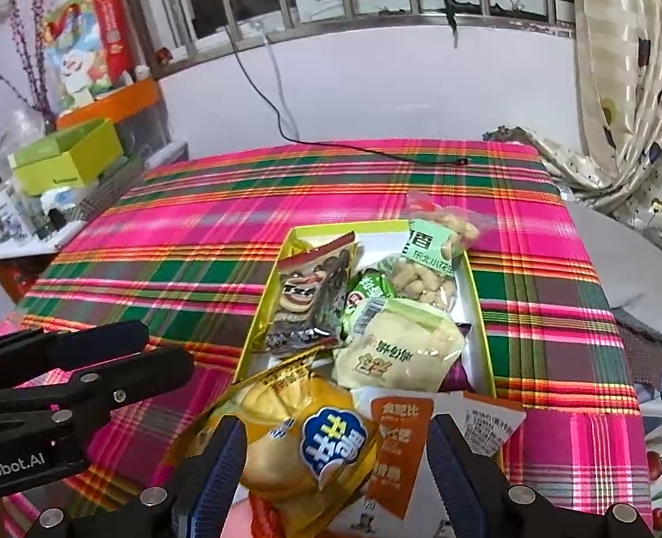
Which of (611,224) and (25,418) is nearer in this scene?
(25,418)

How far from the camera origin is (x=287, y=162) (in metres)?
0.592

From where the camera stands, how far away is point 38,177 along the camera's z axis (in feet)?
2.122

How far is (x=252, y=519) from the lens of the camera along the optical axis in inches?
5.42

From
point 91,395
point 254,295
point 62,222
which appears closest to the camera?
point 91,395

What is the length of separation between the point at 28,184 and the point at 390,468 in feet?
3.224

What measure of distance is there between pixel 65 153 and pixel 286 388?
28.28 inches

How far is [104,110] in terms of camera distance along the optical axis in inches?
28.18

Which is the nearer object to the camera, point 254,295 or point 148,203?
point 254,295

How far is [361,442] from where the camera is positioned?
0.554 ft

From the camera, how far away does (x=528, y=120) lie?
67.0cm

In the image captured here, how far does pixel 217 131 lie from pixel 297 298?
0.838 meters

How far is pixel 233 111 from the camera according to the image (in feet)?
2.871

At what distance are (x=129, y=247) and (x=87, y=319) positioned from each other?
14.0 cm

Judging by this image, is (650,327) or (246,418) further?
(650,327)

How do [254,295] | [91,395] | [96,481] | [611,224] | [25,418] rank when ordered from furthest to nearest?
[611,224] → [254,295] → [96,481] → [91,395] → [25,418]

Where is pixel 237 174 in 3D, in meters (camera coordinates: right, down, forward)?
(-0.157, -0.164, 0.602)

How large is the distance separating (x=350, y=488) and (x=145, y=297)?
1.017 ft

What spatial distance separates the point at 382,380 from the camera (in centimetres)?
18.6

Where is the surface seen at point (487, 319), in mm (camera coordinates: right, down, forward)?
(120, 36, 265)

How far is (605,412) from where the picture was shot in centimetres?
18.2

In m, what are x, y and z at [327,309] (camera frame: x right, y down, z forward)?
(-0.002, 0.025, 0.223)

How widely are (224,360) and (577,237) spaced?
1.206 feet
